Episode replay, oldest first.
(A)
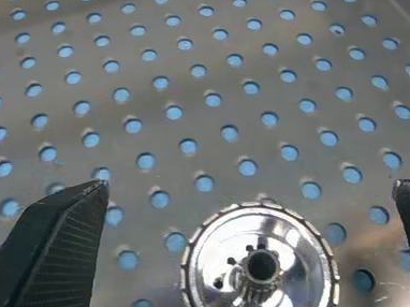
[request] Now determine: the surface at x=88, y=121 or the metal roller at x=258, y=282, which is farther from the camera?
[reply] The surface at x=88, y=121
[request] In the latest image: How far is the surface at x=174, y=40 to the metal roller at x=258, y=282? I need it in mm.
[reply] 122 millimeters
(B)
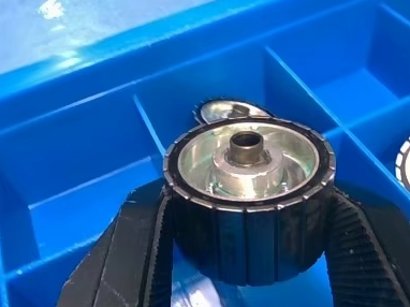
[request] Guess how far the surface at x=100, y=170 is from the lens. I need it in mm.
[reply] 175 millimeters
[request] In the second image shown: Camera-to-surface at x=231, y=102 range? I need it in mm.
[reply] 168 millimeters
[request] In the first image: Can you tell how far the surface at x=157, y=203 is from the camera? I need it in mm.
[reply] 154 millimeters
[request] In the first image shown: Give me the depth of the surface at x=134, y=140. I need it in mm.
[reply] 167 millimeters
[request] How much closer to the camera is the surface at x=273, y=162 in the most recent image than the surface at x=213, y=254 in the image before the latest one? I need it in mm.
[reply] 28 millimeters
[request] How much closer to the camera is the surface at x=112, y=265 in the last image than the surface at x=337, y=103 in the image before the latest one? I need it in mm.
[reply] 107 millimeters
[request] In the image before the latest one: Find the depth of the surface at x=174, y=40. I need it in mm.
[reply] 191 millimeters
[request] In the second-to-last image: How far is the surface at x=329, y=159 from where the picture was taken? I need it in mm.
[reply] 161 millimeters
